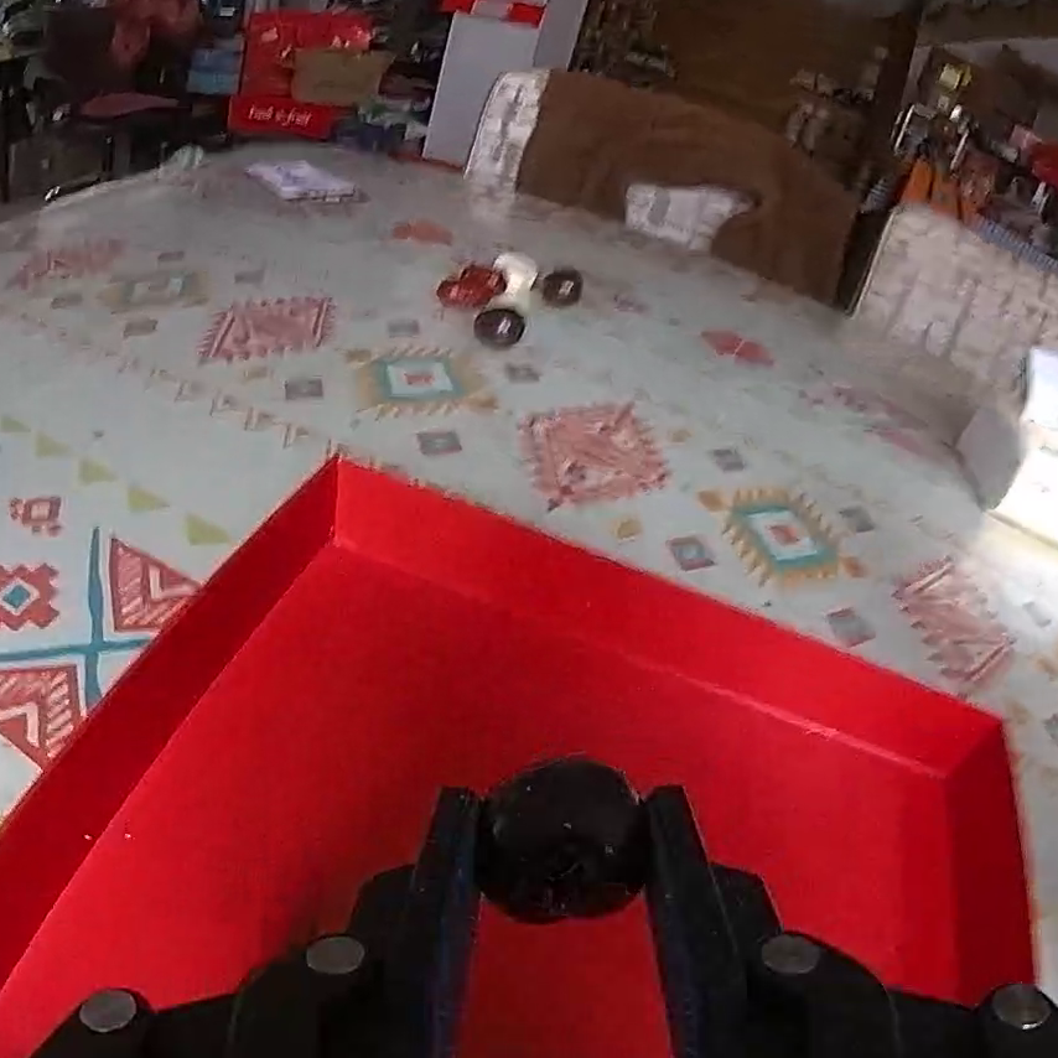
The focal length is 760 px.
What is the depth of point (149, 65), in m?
2.302
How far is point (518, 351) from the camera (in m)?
0.398
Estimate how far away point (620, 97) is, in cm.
76.4
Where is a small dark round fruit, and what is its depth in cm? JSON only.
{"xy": [563, 850], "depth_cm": 10.6}
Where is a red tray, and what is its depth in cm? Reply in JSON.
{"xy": [390, 643], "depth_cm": 22.2}
